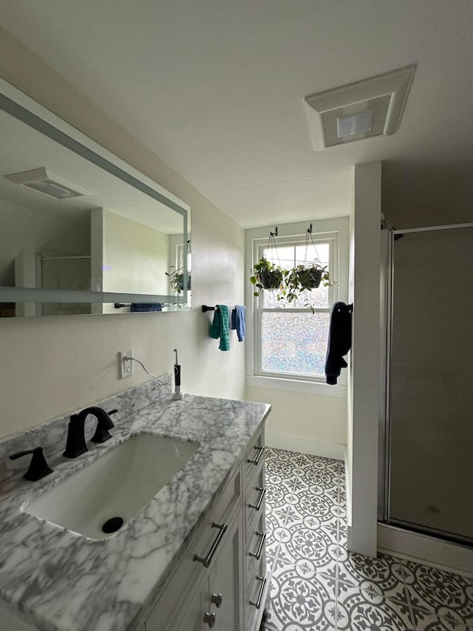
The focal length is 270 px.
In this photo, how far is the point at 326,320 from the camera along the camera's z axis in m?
2.70

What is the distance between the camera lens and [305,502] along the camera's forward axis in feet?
6.76

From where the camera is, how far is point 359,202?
5.23ft

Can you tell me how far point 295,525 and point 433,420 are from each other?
3.90 feet

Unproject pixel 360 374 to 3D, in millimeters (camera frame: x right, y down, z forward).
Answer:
(735, 345, 1618)

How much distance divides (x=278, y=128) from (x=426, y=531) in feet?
7.83

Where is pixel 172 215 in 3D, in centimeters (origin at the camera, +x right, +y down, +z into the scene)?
(-37, -58, 157)

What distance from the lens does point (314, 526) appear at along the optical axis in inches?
72.5

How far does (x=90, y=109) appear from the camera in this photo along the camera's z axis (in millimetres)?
1103

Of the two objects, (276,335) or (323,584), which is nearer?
(323,584)

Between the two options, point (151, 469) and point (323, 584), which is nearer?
point (151, 469)

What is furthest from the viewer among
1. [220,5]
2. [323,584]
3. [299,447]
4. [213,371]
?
[299,447]

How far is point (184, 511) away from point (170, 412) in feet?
2.18

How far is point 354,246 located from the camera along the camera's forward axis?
165cm

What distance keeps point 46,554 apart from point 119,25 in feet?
4.53

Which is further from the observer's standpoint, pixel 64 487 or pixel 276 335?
pixel 276 335

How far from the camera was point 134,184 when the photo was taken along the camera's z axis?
129 cm

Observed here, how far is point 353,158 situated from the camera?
153 centimetres

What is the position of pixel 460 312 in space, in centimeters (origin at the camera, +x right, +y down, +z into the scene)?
(150, -2, 184)

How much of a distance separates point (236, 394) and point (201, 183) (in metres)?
1.89

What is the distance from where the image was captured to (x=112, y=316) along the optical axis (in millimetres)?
1239

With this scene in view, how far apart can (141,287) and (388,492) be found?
190 centimetres

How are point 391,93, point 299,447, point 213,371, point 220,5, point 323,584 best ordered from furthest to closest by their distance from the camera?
point 299,447 > point 213,371 > point 323,584 > point 391,93 > point 220,5
